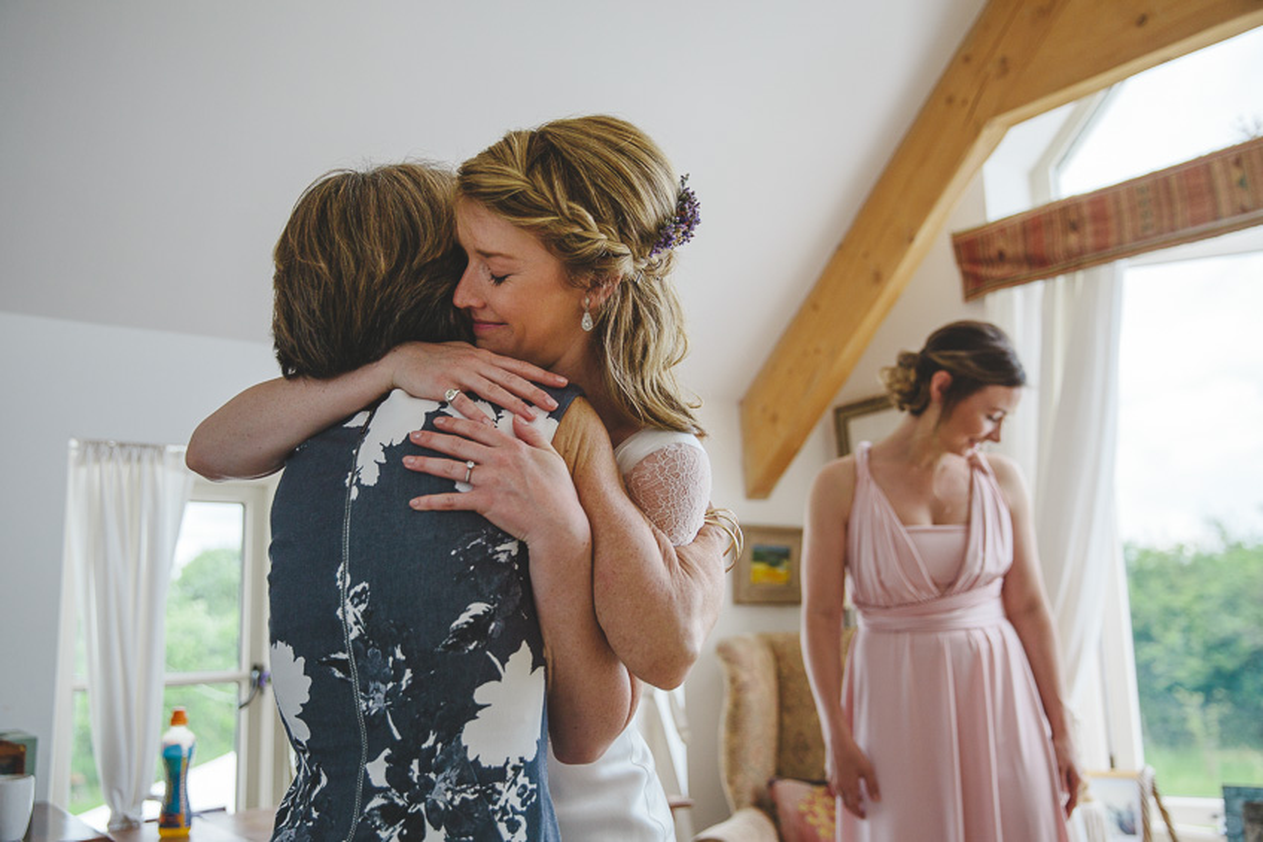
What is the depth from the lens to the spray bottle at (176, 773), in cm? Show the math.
Edge pixels: (179, 707), (174, 837)
Real span parallel to the image plane ≈ 33.5 cm
Span in the image = √((179 - 174)² + (837 - 707)²) = 130 px
Focal length ≈ 1000 px
Depth = focal length · real span / span in the image = 1000 · 33.5 / 130 = 257.7 cm
